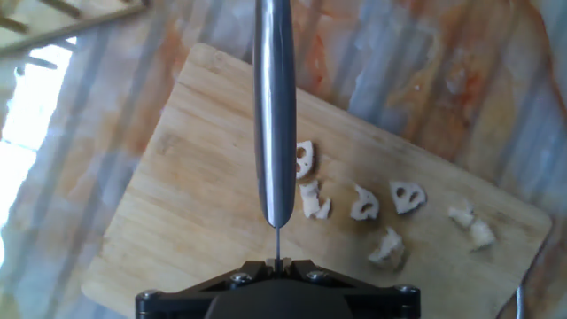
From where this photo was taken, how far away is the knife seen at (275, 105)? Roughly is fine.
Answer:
It's roughly 149 mm from the lens.
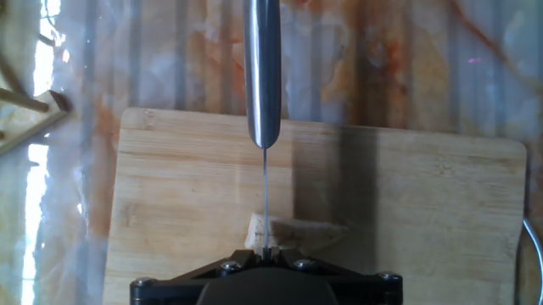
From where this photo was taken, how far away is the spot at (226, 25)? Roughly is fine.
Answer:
It's roughly 341 mm from the lens.
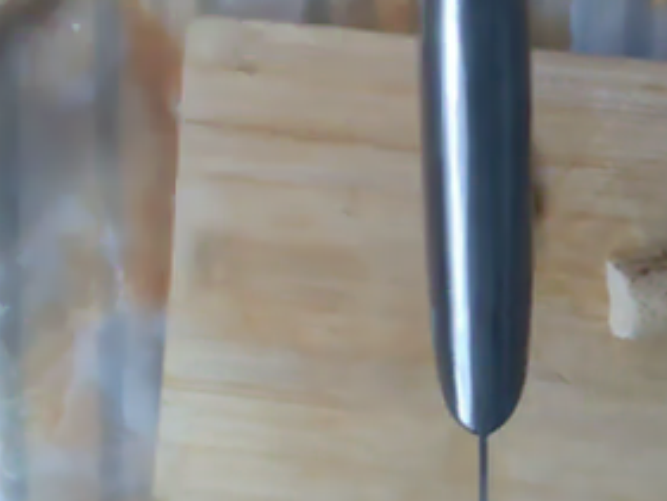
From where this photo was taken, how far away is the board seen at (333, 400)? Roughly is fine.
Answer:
It's roughly 405 mm from the lens.
